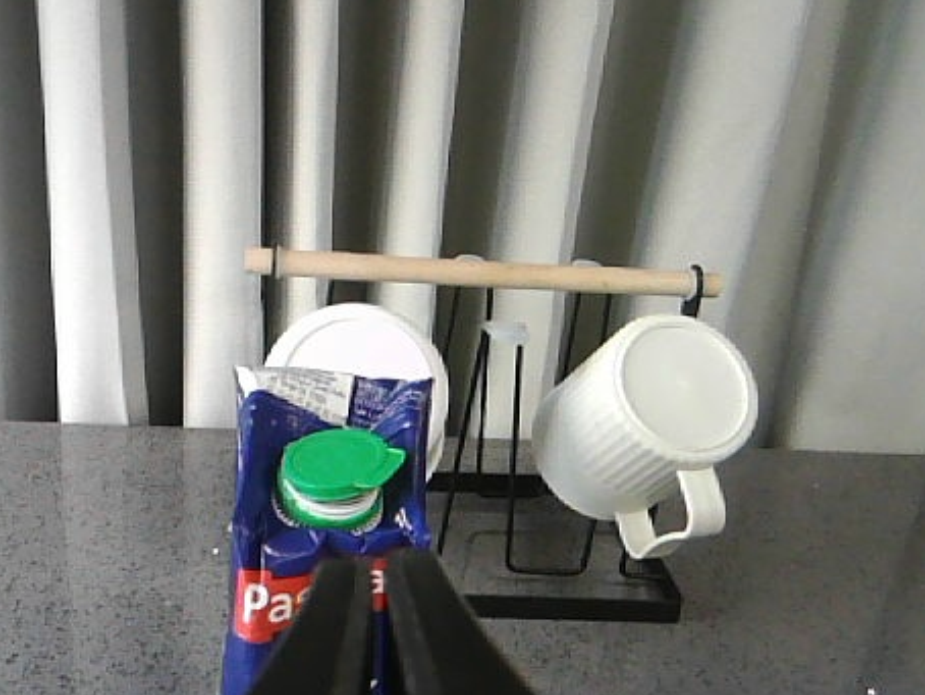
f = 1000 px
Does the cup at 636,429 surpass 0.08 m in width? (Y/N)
Y
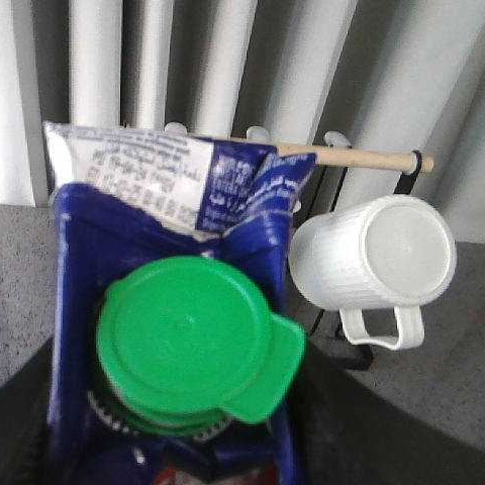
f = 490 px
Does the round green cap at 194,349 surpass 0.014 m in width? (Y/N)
Y
